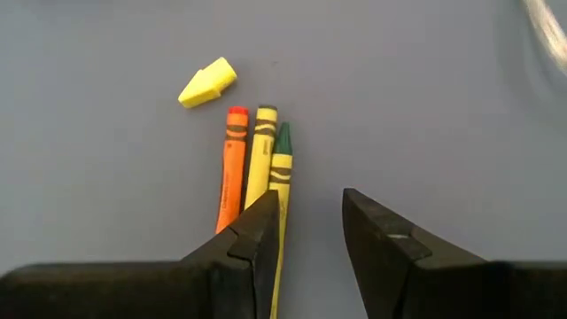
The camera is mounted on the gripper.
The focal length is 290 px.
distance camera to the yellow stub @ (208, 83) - 12.1 cm
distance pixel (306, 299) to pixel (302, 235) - 2.7 cm
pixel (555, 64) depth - 13.6 cm
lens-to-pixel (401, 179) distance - 12.8 cm
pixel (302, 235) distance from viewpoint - 12.4 cm
